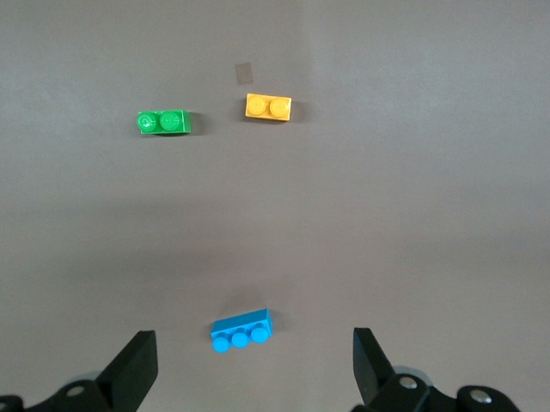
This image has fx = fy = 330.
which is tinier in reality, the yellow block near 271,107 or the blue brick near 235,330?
yellow block
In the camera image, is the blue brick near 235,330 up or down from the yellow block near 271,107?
down
